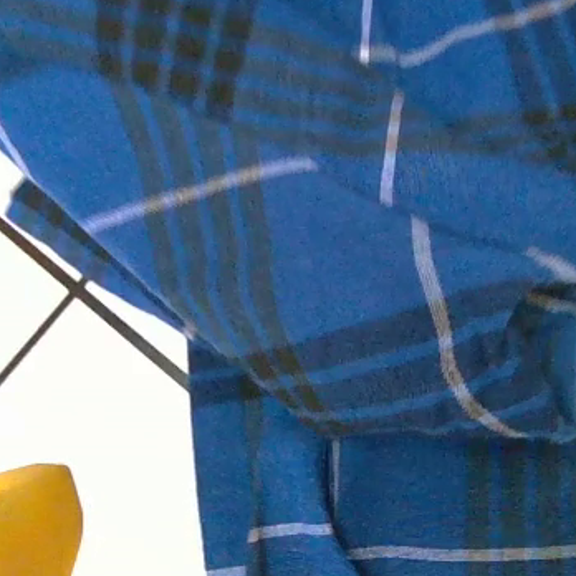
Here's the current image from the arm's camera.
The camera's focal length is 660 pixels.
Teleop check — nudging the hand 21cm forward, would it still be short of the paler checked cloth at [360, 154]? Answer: no
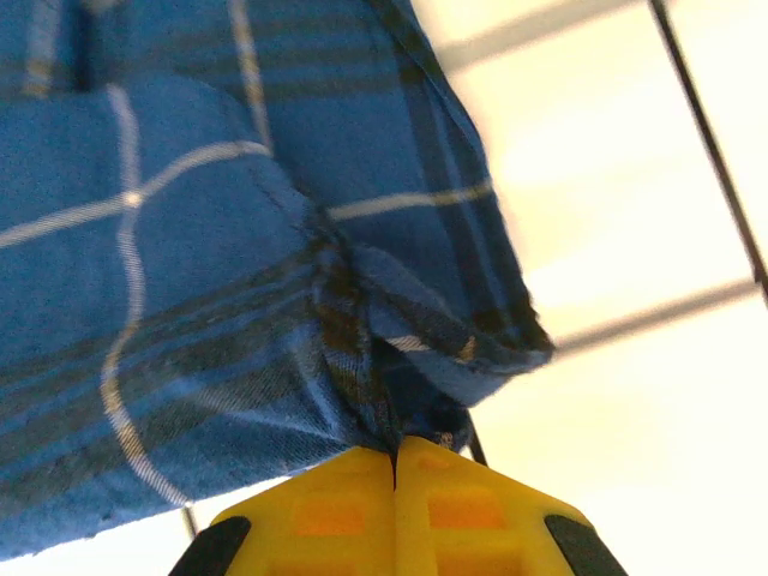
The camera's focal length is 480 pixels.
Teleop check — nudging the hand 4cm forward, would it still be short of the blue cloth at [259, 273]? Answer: yes
